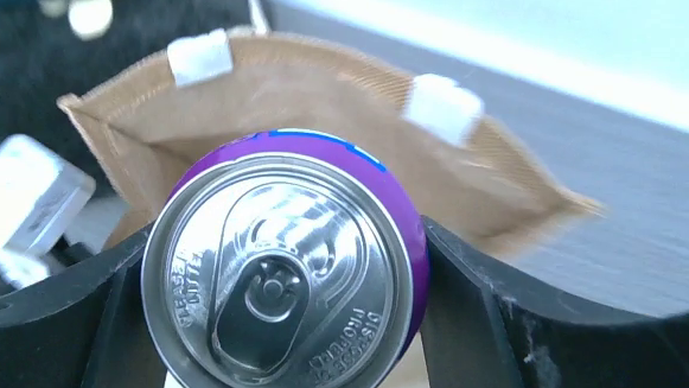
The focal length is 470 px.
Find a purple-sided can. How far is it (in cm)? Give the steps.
Location: (284, 273)
Edge pixels: (163, 211), (408, 344)
Span in the image = √((408 - 163)² + (344 - 211)²) = 279 px
Physical span ≈ 5.8 cm
Distance = focal length · physical span / span in the image = 470 · 5.8 / 279 = 9.8 cm
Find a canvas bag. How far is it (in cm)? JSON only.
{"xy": [160, 114], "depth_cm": 30.1}
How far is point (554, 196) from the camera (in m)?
0.234
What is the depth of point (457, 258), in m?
0.104
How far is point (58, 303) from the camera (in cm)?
7.7
